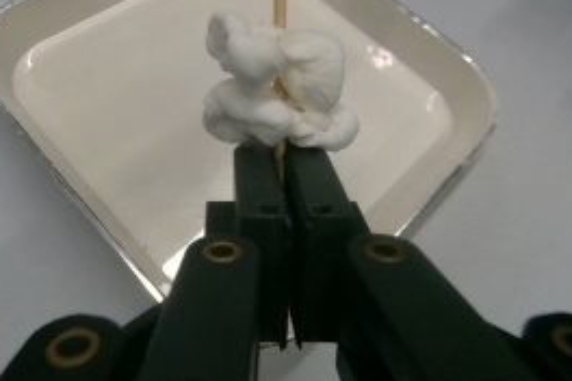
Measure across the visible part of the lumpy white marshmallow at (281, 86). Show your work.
Physical size ≈ 2.3 cm
Endpoints: (277, 141), (286, 31)
Size in pixels = sqrt((286 - 277)^2 + (141 - 31)^2) = 110 px
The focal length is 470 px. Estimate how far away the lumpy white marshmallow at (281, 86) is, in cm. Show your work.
Depth = focal length * physical size / size in pixels = 470 * 2.3 / 110 = 9.8 cm
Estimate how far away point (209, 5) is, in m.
0.20
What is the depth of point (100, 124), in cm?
16.7
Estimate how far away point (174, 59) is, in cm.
18.6
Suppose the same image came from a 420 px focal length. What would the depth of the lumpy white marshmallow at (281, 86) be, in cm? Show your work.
Depth = focal length * physical size / size in pixels = 420 * 2.3 / 110 = 8.8 cm
